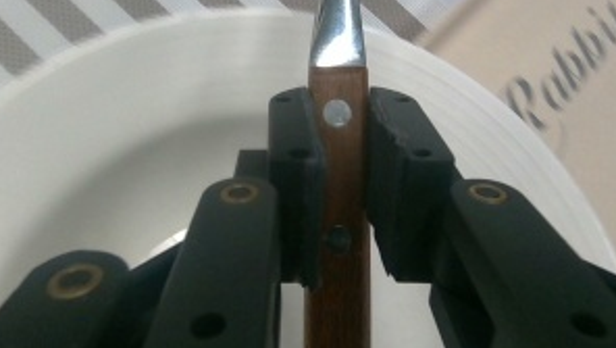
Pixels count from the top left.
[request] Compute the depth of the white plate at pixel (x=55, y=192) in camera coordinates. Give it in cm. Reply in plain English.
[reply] Estimated at 12.7 cm.
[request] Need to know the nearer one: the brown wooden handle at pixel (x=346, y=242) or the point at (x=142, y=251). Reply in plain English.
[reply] The brown wooden handle at pixel (x=346, y=242), I think.
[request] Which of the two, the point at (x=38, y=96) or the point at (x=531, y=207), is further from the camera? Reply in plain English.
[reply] The point at (x=38, y=96) lies farther out.
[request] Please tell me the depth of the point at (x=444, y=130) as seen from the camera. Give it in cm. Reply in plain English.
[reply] 13.7 cm.
